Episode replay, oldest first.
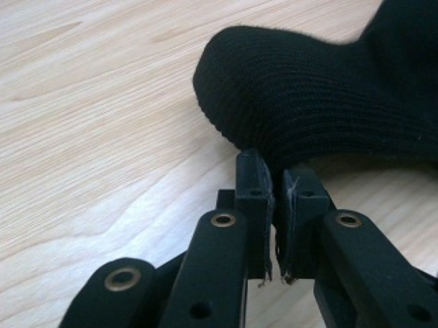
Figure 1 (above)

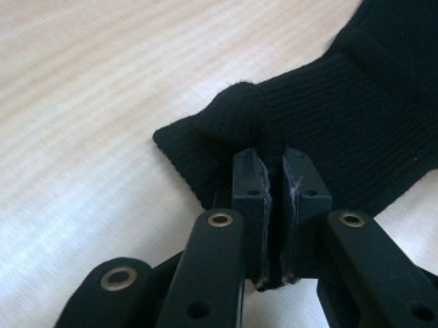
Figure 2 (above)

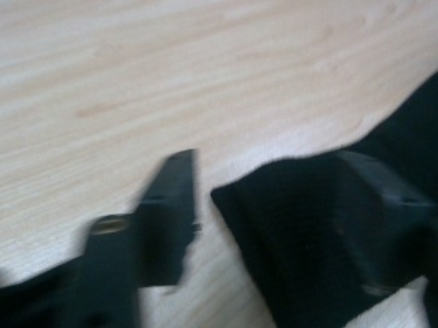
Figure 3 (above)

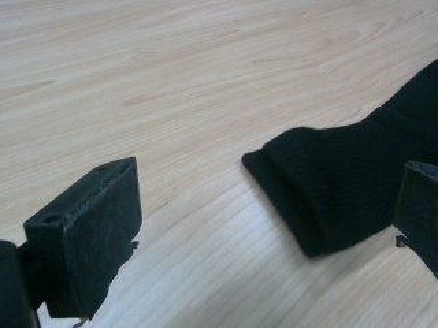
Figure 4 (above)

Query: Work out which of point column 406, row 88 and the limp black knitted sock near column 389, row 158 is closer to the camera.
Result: the limp black knitted sock near column 389, row 158
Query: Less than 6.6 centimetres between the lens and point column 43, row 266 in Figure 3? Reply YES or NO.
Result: NO
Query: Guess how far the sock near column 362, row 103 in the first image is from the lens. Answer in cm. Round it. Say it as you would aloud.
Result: ten centimetres
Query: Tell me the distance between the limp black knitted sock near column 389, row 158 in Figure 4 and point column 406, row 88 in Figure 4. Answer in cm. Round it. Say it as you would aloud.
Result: nine centimetres
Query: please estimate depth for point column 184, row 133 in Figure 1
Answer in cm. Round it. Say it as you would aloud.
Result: sixteen centimetres
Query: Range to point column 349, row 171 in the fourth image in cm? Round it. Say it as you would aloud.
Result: sixteen centimetres
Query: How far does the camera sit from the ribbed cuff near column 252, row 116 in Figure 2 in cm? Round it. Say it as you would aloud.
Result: ten centimetres
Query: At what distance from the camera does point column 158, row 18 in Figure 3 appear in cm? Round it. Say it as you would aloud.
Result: twenty-six centimetres
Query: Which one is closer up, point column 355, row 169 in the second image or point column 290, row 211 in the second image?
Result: point column 290, row 211 in the second image
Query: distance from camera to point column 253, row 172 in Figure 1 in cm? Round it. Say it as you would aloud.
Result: nine centimetres
